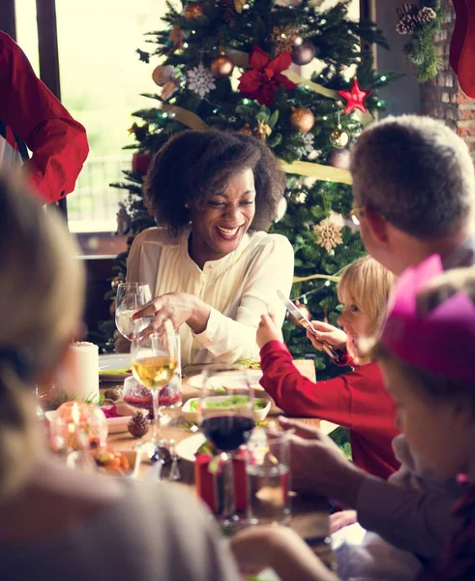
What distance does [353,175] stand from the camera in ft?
5.82

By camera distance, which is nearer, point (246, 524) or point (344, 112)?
point (246, 524)

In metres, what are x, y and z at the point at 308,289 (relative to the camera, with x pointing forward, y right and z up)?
(4.12, 0.34, 0.01)

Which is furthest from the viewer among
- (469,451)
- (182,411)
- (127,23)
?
(127,23)

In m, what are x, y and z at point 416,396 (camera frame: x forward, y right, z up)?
(1.13, 0.24, -0.14)

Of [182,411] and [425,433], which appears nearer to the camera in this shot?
[425,433]

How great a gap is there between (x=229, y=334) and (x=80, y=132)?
1127 mm

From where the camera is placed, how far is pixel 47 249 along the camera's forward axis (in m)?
0.78

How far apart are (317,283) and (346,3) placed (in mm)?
1321

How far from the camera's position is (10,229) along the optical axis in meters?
0.78

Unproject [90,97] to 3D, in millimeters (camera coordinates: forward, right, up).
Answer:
(5293, -912, 1198)

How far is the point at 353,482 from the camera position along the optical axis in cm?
144

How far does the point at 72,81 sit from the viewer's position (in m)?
5.23

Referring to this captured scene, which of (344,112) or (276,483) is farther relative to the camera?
(344,112)

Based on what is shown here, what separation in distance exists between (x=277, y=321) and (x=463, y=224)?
1.15 m

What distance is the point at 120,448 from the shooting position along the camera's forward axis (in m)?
1.65

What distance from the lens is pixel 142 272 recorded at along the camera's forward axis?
2.97m

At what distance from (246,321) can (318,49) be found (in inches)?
73.0

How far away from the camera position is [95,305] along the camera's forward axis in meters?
5.11

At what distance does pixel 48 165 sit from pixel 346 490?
1965 millimetres

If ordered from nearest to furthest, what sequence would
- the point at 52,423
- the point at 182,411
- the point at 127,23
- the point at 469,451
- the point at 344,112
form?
the point at 469,451 < the point at 52,423 < the point at 182,411 < the point at 344,112 < the point at 127,23

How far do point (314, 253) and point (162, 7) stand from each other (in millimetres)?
2064

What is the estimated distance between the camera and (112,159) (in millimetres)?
5914
